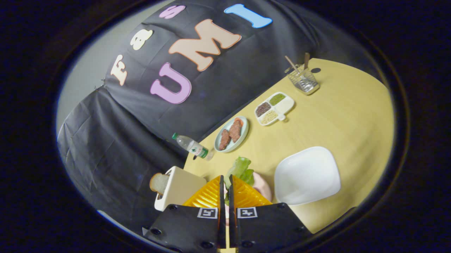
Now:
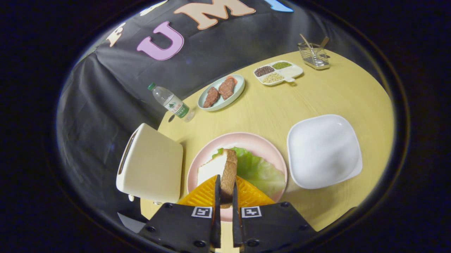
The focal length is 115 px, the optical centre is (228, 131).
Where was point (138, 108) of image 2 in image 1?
[164, 147]
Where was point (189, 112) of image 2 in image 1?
[208, 153]
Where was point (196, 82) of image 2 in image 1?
[211, 122]
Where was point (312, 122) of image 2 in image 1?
[297, 157]
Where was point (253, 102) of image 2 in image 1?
[255, 142]
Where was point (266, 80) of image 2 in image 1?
[264, 120]
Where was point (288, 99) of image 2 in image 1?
[281, 137]
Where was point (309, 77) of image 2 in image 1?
[300, 106]
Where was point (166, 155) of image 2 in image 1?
[194, 188]
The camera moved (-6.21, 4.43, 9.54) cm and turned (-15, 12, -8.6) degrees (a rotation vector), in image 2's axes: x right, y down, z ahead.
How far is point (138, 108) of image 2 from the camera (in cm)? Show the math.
Same point in image 1: (164, 147)
Lens distortion: too large to triangulate
Depth: about 65.3 cm
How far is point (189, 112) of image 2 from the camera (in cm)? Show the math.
Same point in image 1: (208, 153)
Lens distortion: too large to triangulate
Depth: about 44.0 cm
